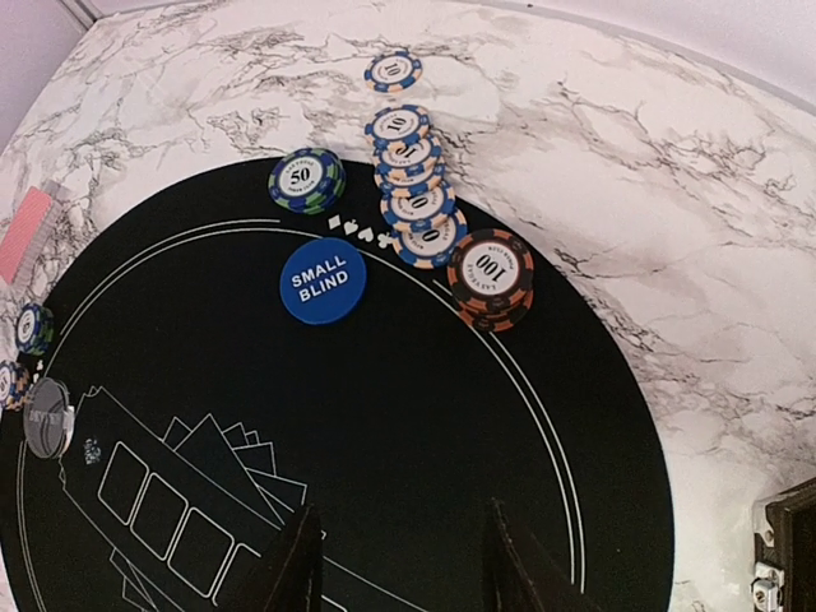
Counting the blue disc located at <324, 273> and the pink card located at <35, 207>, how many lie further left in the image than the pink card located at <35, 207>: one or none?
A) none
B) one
A
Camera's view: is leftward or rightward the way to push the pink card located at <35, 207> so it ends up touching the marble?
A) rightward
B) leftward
A
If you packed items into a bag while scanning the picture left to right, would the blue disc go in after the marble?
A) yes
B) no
B
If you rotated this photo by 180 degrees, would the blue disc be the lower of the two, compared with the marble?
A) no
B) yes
A
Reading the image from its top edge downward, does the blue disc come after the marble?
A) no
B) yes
B
